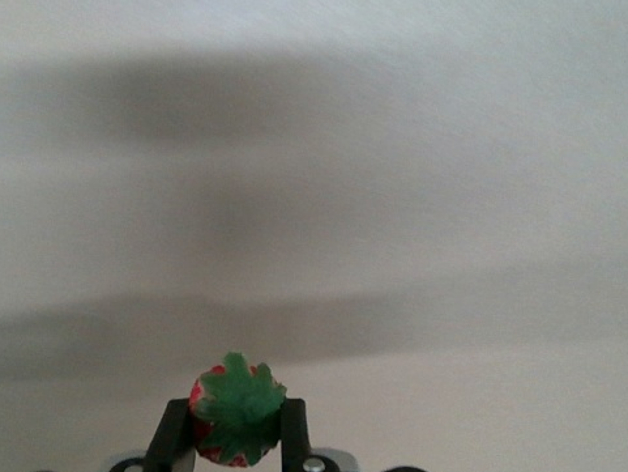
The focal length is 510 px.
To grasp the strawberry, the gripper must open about 0.026 m.
